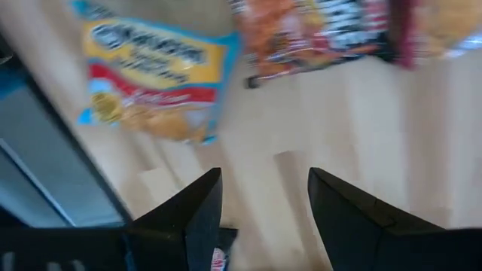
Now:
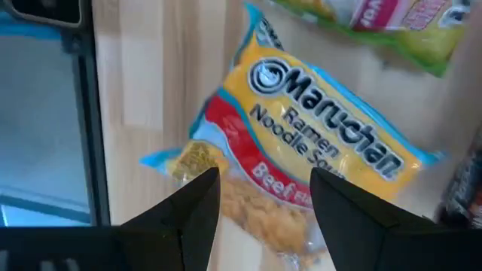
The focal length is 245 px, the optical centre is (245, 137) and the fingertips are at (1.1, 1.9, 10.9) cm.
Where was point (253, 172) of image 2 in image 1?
[135, 96]
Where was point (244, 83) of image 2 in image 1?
[98, 48]
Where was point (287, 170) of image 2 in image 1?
[153, 87]
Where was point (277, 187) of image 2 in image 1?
[153, 99]
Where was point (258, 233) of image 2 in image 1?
[163, 133]
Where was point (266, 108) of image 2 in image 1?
[120, 55]
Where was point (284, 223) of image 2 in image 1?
[170, 119]
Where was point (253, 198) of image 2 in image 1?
[145, 112]
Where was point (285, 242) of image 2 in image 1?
[179, 132]
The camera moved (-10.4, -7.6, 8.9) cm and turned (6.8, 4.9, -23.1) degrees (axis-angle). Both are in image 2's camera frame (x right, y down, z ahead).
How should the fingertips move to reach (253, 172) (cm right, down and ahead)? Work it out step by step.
Match in image 1: (135, 96)
Lens distortion: small
Corrected for the turn = (135, 96) rotated by (-6.8, -4.9, 23.1) degrees = (132, 79)
Shift in x = 132 − 253 = -121 px
Pixels from centre = 132 − 245 = -113 px
Depth = (focal length × move right − pixels from centre × move ahead) ÷ shift = (245 × (-10.4) − (-113) × 8.9) ÷ (-121) = (-2548 − (-1005.7)) ÷ (-121) = -1542.3 ÷ (-121) = 12.7 cm
Right of the camera = (x − centre x) × depth ÷ focal length = (253 − 245) × 12.7 ÷ 245 = 0.4 cm
Down from the camera = (y − centre y) × depth ÷ focal length = (172 − 137) × 12.7 ÷ 245 = 1.8 cm
Offset = (right, down, depth) − fingertips = (0.4, 1.8, 12.7) − (1.1, 1.9, 10.9) = (-0.7, -0.1, 1.8) cm
Is that point where the fingertips would close? no
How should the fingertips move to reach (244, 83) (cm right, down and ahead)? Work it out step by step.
Match in image 1: (98, 48)
Lens distortion: small
Corrected for the turn = (98, 48) rotated by (-6.8, -4.9, 23.1) degrees = (119, 22)
Shift in x = 119 − 244 = -125 px
Pixels from centre = 119 − 245 = -126 px
Depth = (focal length × move right − pixels from centre × move ahead) ÷ shift = (245 × (-10.4) − (-126) × 8.9) ÷ (-125) = (-2548 − (-1121.4)) ÷ (-125) = -1426.6 ÷ (-125) = 11.4 cm
Right of the camera = (x − centre x) × depth ÷ focal length = (244 − 245) × 11.4 ÷ 245 = 0.0 cm
Down from the camera = (y − centre y) × depth ÷ focal length = (83 − 137) × 11.4 ÷ 245 = -2.5 cm
Offset = (right, down, depth) − fingertips = (0.0, -2.5, 11.4) − (1.1, 1.9, 10.9) = (-1.1, -4.4, 0.5) cm
Is that point where the fingertips would close? no
